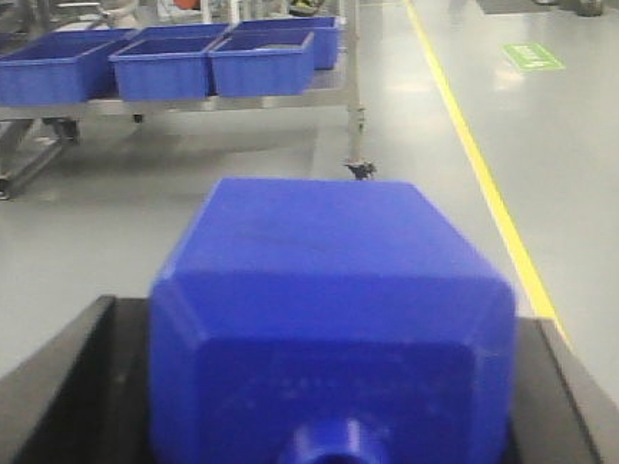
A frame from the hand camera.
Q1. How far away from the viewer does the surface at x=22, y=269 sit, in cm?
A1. 230.0 centimetres

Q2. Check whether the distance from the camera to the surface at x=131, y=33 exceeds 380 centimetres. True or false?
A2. false

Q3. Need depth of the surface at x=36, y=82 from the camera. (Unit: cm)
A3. 257.7 centimetres

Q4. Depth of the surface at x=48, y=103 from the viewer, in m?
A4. 2.612 metres

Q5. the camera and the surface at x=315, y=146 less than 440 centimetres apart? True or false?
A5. true

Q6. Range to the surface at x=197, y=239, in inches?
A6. 3.6 inches

